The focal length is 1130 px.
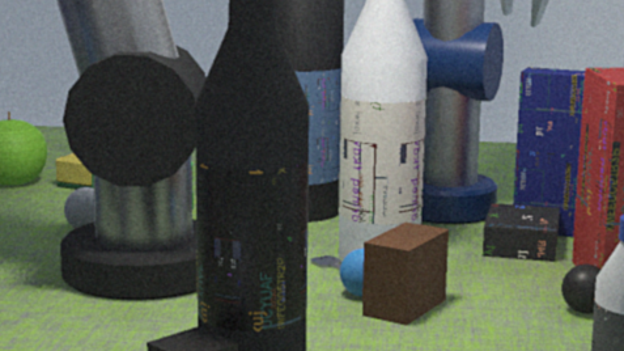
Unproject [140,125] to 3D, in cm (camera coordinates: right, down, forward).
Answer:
(-13.6, -4.0, 90.6)

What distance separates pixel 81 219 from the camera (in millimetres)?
1101

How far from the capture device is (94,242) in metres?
0.966

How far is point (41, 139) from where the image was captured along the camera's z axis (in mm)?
1288

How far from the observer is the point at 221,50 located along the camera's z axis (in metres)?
0.740

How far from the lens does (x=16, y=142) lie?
126.2 centimetres

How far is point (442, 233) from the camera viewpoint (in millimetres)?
914

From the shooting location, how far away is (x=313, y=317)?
895 millimetres

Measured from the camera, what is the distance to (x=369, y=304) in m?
0.894

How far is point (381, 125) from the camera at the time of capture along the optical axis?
991 mm
